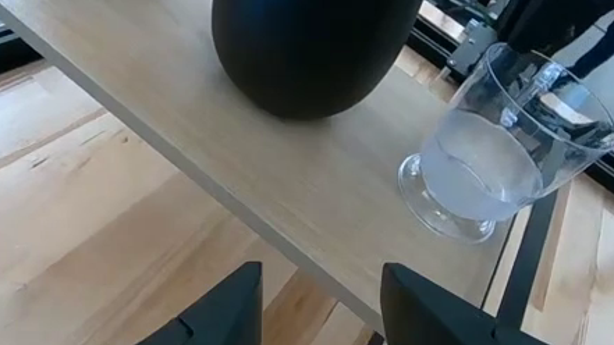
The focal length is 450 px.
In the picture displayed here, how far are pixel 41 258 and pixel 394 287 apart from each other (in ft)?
0.986

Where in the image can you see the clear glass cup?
[494,148]

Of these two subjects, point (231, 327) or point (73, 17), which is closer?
point (231, 327)

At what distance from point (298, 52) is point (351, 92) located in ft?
0.130

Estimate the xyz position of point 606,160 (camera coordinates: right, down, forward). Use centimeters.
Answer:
(44.4, -1.7, 68.6)

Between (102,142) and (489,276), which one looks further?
(102,142)

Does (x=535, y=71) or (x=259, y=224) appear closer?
(x=259, y=224)

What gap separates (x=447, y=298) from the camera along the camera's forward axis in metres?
0.083

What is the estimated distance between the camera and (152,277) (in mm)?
330

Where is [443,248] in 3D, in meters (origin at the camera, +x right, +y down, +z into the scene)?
(0.075, 0.042, 0.249)

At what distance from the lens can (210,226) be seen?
14.87 inches

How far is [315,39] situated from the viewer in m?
0.215

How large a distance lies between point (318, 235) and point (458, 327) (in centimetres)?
15.2

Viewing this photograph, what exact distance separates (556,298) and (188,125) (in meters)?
0.441

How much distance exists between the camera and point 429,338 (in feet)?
0.252

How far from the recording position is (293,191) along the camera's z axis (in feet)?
0.766

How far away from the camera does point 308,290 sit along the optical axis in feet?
1.226

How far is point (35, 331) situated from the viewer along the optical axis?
0.275 m
